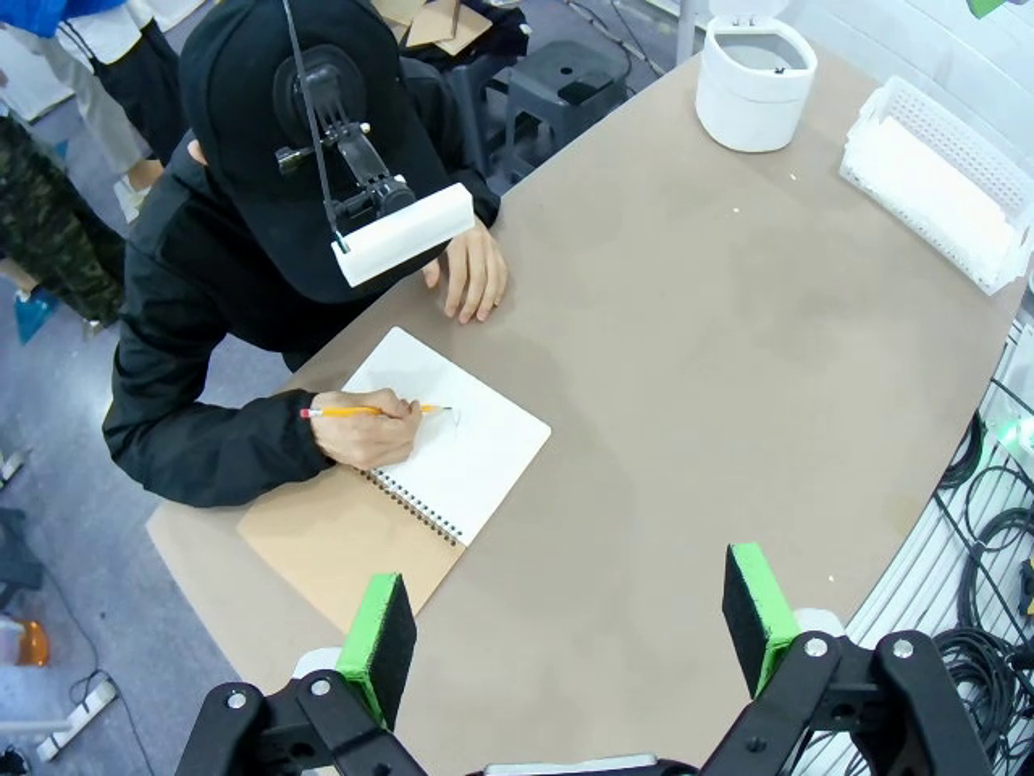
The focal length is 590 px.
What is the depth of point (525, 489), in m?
0.553
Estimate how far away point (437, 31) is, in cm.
141.8
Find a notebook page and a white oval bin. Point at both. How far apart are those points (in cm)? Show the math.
Notebook page: pixel (472, 453), depth ≈ 56.8 cm
White oval bin: pixel (769, 97), depth ≈ 58.0 cm
Difference across the image ≈ 52.9 cm
Depth difference = 58.0 - 56.8 = 1.2 cm
Total distance = √(difference across the image² + depth difference²) = √(52.9² + 1.2²) = 52.9 cm
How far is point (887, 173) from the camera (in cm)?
64.8
